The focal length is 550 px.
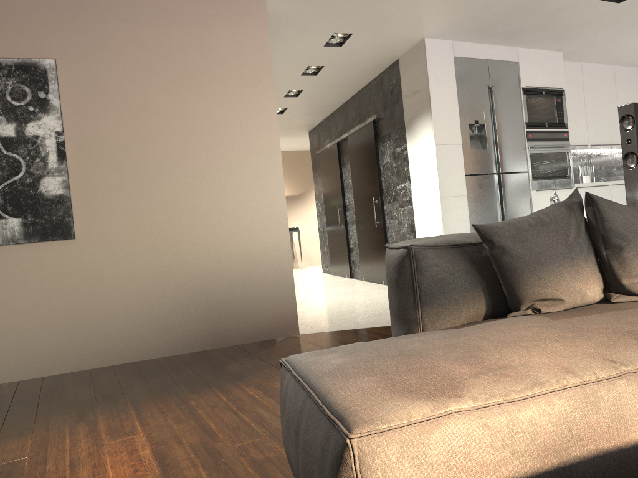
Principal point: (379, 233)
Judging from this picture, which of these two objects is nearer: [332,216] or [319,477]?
[319,477]

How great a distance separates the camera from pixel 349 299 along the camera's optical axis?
5794 millimetres

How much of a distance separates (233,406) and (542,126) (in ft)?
15.5

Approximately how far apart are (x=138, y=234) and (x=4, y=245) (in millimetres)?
775

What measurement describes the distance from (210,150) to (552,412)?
3284 millimetres

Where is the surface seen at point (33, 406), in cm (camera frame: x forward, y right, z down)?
(281, -177, 89)

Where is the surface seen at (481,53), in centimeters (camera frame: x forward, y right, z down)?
(561, 105, -184)

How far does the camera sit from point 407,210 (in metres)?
6.01

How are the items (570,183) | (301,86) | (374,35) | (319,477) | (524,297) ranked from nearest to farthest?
(319,477) < (524,297) < (374,35) < (570,183) < (301,86)

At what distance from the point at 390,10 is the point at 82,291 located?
3147mm

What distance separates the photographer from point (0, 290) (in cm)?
341

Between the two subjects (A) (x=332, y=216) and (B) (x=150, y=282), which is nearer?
(B) (x=150, y=282)

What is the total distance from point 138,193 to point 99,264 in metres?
0.53

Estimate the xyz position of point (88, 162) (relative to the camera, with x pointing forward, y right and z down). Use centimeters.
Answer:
(360, -191, -47)

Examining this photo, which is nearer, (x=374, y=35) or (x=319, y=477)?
(x=319, y=477)

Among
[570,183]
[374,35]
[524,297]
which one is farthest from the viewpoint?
[570,183]

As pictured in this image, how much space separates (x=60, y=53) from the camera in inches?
140

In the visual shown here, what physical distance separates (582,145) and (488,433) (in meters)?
6.20

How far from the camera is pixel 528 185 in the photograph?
590 centimetres

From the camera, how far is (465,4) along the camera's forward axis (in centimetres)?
454

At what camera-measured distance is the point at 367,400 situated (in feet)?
3.73

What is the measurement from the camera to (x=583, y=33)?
18.4 feet

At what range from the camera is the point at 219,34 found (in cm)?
391
